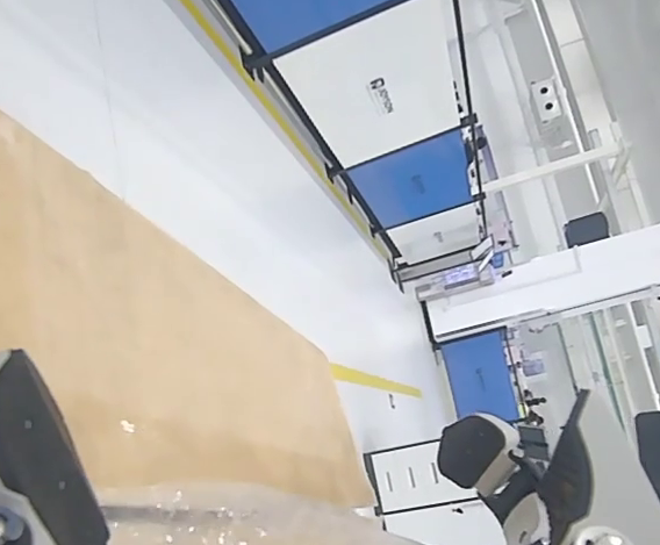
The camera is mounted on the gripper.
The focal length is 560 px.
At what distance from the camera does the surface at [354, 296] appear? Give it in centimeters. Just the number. 394
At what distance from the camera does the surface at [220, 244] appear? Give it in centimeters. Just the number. 213
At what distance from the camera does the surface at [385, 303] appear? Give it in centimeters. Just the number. 473
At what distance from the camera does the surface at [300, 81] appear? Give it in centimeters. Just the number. 326
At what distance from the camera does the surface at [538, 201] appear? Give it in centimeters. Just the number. 638
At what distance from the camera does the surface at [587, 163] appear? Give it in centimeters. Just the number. 628
